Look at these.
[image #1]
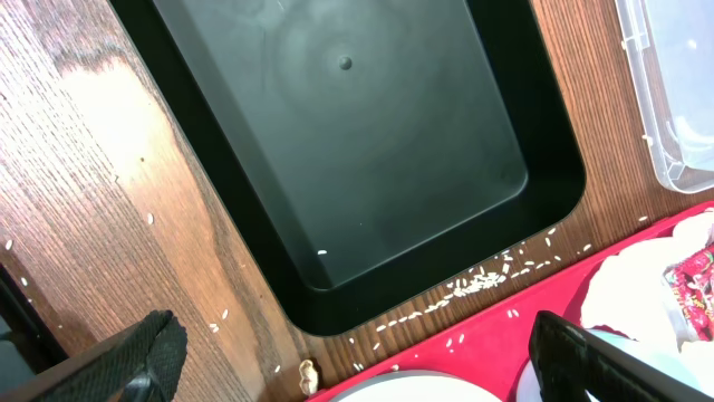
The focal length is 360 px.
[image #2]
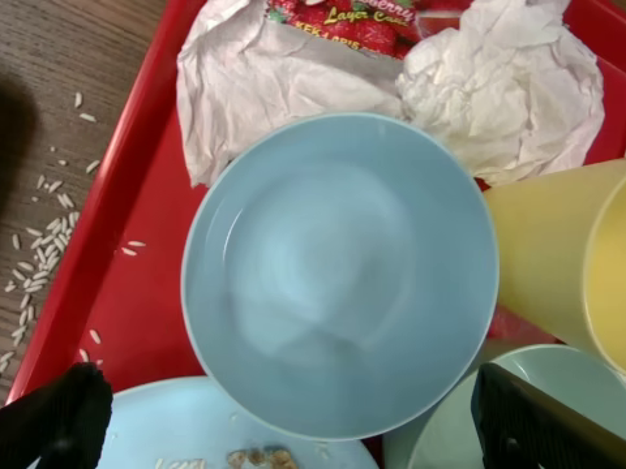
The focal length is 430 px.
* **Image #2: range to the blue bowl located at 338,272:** 0.198 meters
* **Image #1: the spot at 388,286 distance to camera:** 0.220 meters
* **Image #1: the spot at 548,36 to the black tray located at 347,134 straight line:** 0.146 meters
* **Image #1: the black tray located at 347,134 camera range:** 0.222 meters
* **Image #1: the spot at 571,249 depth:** 0.260 meters
